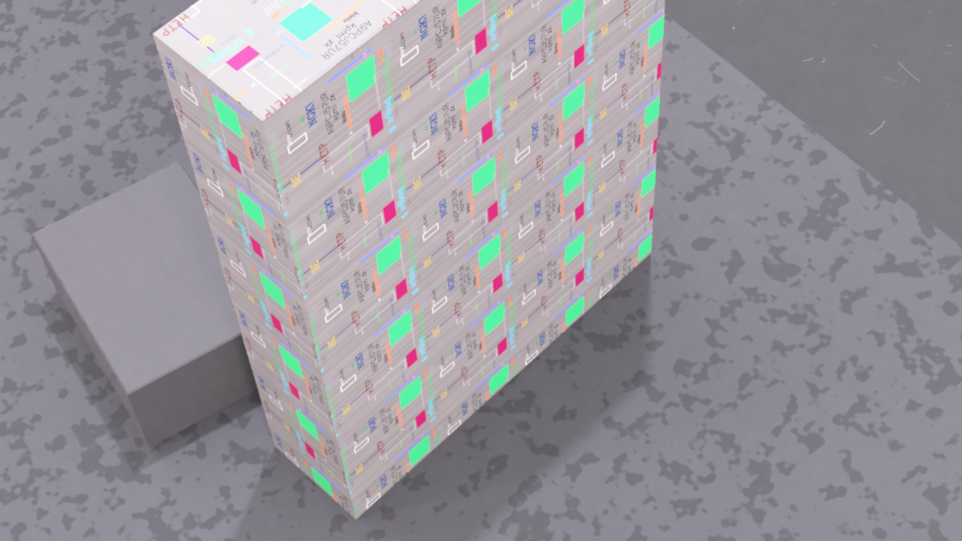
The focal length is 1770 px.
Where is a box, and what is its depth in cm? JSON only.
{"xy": [152, 301], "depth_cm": 81.9}
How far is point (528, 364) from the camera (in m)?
0.85
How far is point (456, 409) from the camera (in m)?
0.82
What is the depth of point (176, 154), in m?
0.93
